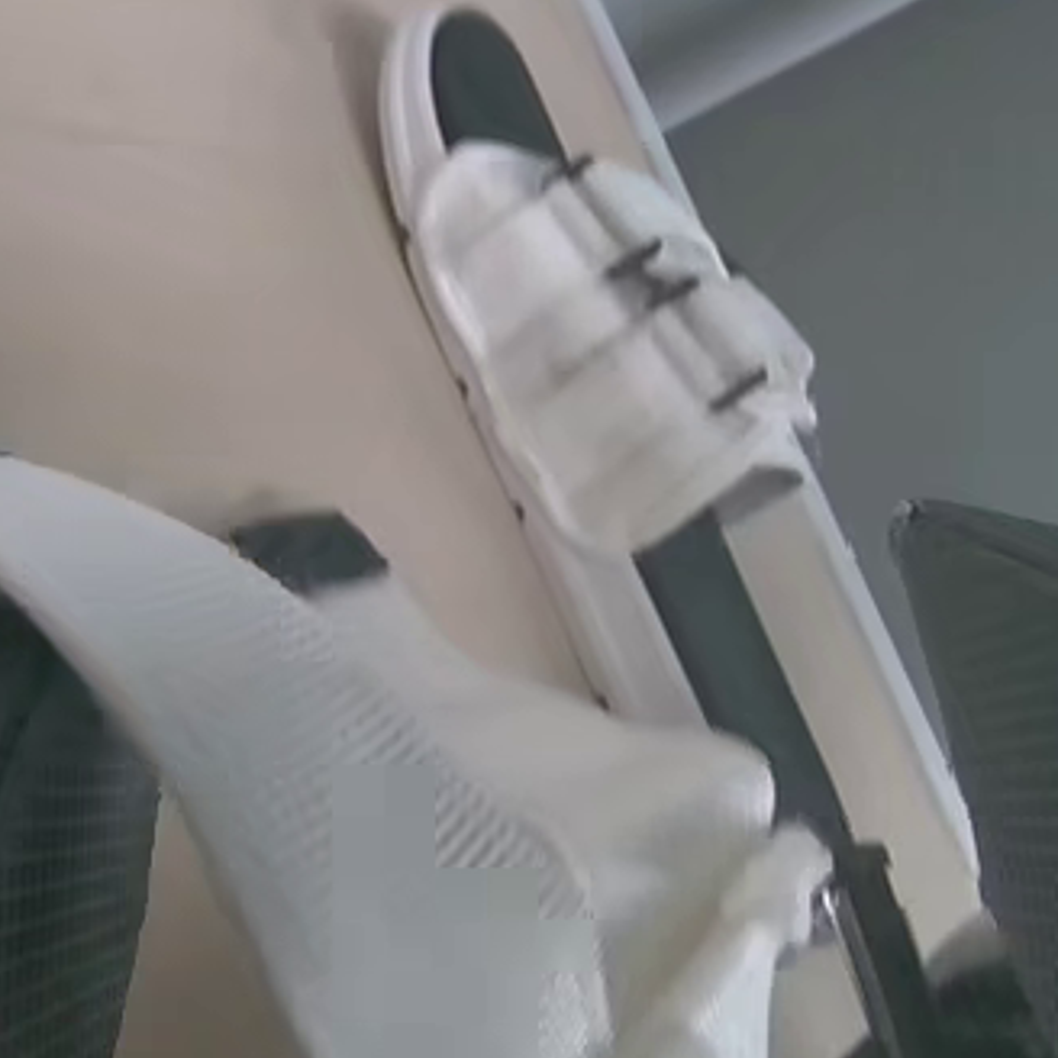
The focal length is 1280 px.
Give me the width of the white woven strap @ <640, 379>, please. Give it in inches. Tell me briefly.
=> The white woven strap @ <640, 379> is roughly 2.8 in across.
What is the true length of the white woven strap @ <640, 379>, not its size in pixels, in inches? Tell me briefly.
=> The longest side of the white woven strap @ <640, 379> is approximately 4.2 in.
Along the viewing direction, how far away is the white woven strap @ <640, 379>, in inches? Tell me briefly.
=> The distance between the lens and the white woven strap @ <640, 379> is 12.0 in.
